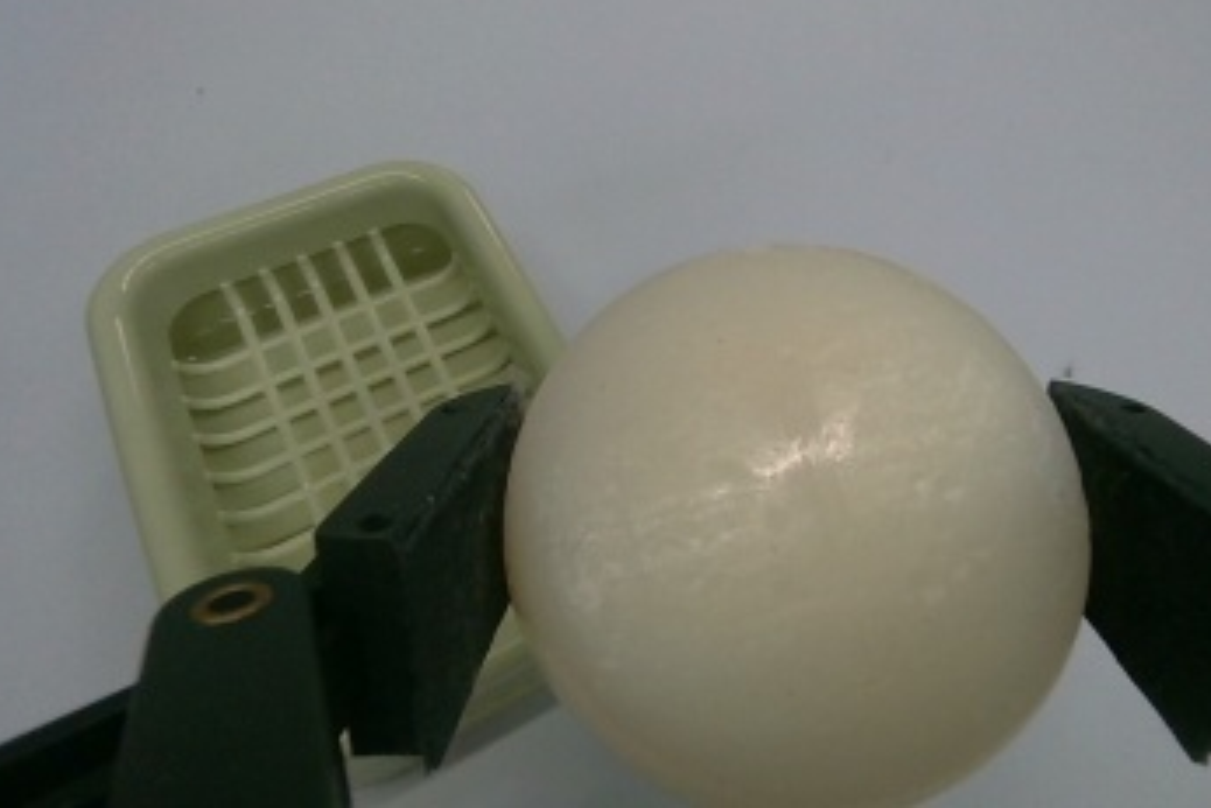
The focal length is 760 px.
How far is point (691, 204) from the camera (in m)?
0.225
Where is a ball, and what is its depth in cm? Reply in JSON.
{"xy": [799, 533], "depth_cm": 7.2}
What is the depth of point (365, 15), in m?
0.252
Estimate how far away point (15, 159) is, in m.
0.211
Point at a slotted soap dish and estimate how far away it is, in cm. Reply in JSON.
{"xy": [313, 313], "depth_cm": 17.7}
